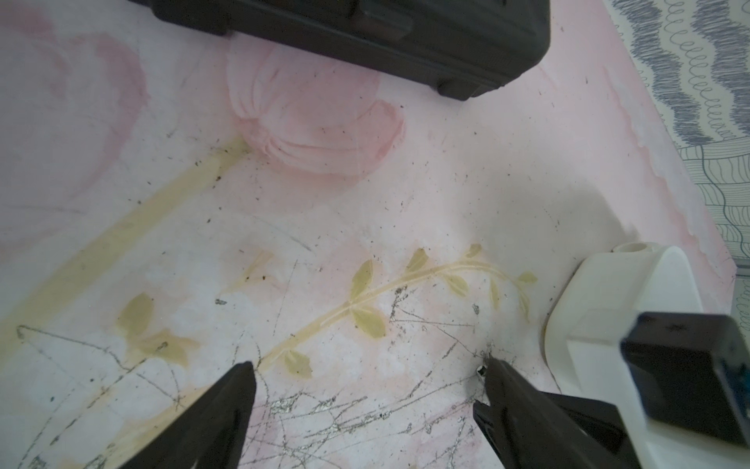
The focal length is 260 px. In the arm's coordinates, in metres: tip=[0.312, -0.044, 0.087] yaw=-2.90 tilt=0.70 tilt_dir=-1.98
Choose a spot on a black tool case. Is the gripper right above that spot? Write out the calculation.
Black tool case: pixel (462, 46)
Spot straight below the gripper: (317, 327)
Offset right in the picture ≈ 0.063 m
Offset up in the picture ≈ 0.148 m
Picture right, in the arm's axes = (cos(yaw), sin(yaw)) = (cos(-2.90), sin(-2.90)) = (-0.971, -0.239)
Picture up, in the arm's axes = (-sin(yaw), cos(yaw)) = (0.239, -0.971)
Move = offset right * picture right + offset up * picture up = 0.063 * (-0.971, -0.239) + 0.148 * (0.239, -0.971) = (-0.026, -0.159) m
New position = tip + move = (0.312, -0.044) + (-0.026, -0.159) = (0.286, -0.203) m
Length of the move = sqrt((-0.026)^2 + (-0.159)^2) = 0.161 m
Lined up (within 0.02 m)? 0.161 >= 0.02, so no
